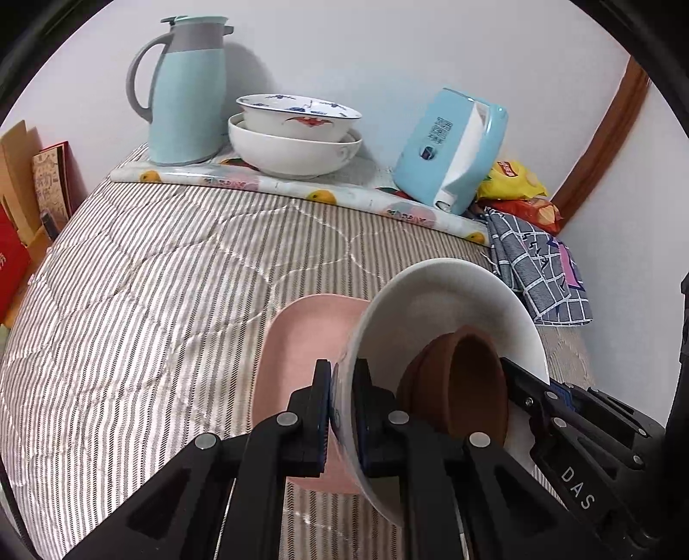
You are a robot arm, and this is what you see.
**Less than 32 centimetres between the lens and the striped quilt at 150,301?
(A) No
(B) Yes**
(B) Yes

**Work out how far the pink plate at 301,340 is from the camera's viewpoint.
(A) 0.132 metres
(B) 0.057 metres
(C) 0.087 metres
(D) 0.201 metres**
(D) 0.201 metres

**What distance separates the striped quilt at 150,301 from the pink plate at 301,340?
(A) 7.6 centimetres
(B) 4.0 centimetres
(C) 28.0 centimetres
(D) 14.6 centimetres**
(D) 14.6 centimetres

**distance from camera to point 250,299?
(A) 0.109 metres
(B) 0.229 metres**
(B) 0.229 metres

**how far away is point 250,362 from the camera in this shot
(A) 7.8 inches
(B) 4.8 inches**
(A) 7.8 inches

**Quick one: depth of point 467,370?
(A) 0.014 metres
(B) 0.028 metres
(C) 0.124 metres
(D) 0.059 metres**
(C) 0.124 metres

